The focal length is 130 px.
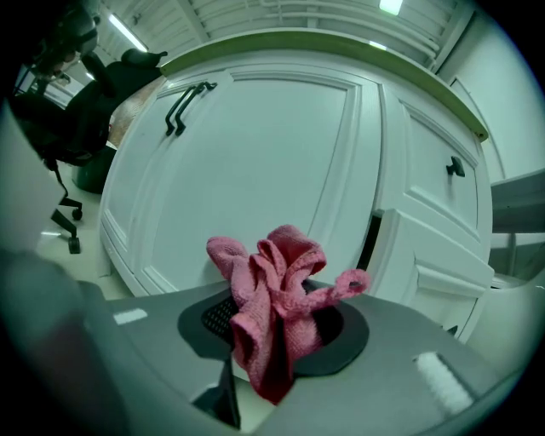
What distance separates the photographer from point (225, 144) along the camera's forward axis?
0.142 m

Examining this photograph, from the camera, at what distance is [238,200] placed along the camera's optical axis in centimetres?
13.0

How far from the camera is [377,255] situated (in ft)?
0.296

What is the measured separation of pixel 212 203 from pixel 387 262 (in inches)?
6.98

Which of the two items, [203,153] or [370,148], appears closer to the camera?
[370,148]

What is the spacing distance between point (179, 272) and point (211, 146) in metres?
0.167

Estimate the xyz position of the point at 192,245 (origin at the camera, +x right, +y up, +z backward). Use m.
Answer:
(-0.096, -0.037, -0.134)

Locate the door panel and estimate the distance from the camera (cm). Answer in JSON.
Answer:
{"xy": [256, 162], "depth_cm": 13.2}

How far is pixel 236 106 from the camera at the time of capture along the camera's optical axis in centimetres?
14.8

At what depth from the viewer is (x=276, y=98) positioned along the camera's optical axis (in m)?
0.139

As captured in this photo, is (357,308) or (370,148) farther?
(370,148)

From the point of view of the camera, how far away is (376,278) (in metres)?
0.084

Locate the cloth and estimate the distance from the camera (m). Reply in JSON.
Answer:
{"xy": [281, 263], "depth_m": 0.091}

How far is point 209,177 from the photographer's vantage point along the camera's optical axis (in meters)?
0.140

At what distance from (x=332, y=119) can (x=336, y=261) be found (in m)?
0.155

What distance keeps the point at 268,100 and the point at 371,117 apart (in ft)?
0.448

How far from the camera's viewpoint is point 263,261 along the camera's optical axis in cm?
8.9

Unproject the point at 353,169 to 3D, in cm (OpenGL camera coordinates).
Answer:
(8.0, 4.4, -11.3)

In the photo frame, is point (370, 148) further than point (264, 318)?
Yes
